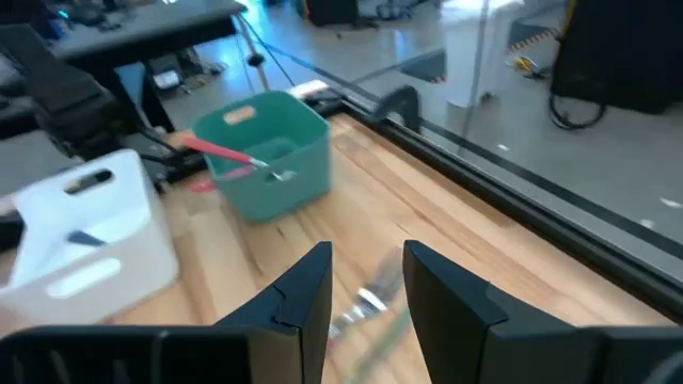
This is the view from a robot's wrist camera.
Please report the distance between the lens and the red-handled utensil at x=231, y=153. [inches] ~18.3 in.
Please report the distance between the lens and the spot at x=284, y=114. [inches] ~20.5 in.
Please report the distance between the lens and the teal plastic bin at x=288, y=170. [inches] ~14.9 in.
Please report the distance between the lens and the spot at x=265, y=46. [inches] ~167.7 in.
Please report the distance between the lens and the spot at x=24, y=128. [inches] ~30.8 in.
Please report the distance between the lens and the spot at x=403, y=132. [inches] ~19.3 in.
